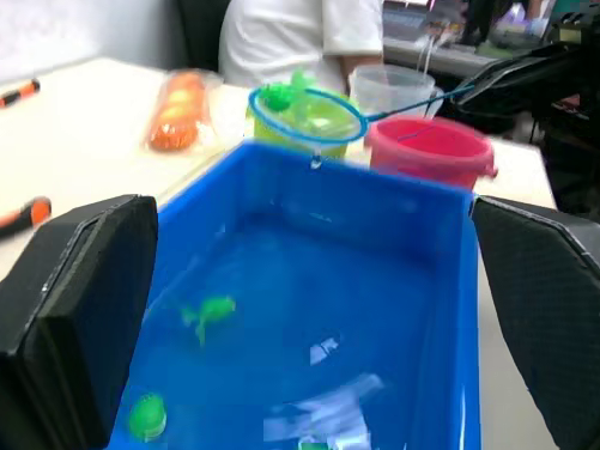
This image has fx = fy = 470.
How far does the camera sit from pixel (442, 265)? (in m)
Pixel (442, 265) has a depth from the camera of 0.356 m.
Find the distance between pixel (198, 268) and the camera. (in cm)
From the lens, pixel (198, 268) is about 34.3 cm away.
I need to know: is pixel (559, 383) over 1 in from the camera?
yes
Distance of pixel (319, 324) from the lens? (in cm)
From the lens, pixel (319, 324) is about 31.0 cm away.
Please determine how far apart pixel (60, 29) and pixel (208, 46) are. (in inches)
The distance of pixel (60, 29) from pixel (208, 46) is about 13.3 in.
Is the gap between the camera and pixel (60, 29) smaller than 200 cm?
yes
